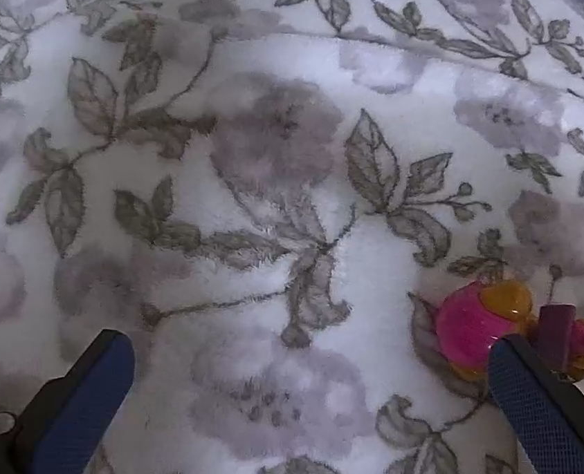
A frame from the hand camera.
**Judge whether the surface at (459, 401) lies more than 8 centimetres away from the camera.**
Yes.

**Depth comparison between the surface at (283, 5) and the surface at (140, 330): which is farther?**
The surface at (283, 5).

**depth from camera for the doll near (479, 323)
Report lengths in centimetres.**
Approx. 14.9 centimetres.

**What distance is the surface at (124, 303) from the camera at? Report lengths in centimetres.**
Approx. 17.0 centimetres.

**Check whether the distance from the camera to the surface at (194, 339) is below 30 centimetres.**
Yes.

